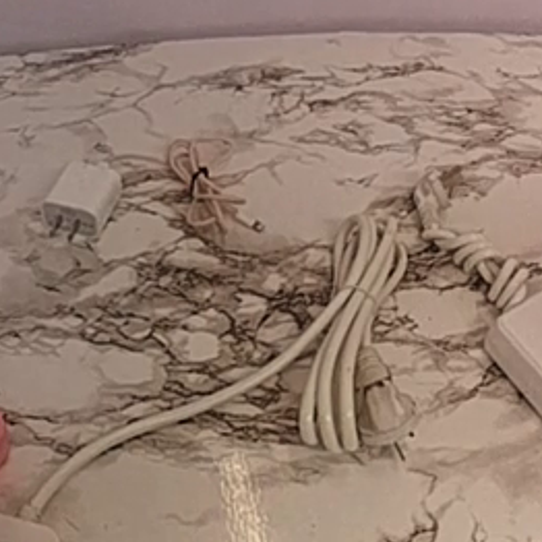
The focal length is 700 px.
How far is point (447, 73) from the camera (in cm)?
63.0
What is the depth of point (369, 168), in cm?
52.8
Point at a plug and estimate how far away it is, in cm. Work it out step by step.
Location: (81, 199)
Edge pixels: (66, 230), (98, 165)
Span in the image = sqrt((98 - 66)^2 + (230 - 165)^2) = 72 px
True span ≈ 5.0 cm
Distance from the camera = focal length * true span / span in the image = 700 * 5.0 / 72 = 48.6 cm
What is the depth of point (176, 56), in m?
0.616
